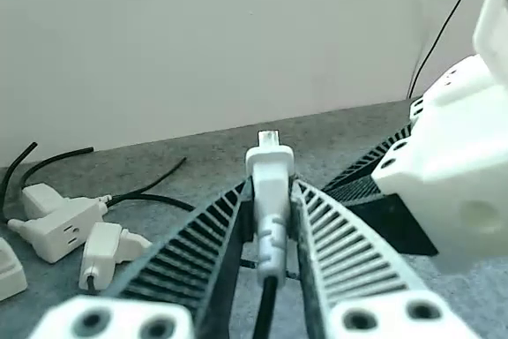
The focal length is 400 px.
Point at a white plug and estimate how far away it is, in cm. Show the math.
Position in the image: (110, 244)
Opposite edges: (95, 288), (125, 229)
Span in pixels = √((125 - 95)² + (288 - 229)²) = 66 px
True span ≈ 4.8 cm
Distance = focal length · true span / span in pixels = 400 · 4.8 / 66 = 29.1 cm
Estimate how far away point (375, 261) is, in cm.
8.8
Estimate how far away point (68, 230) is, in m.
0.31
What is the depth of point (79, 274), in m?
0.27
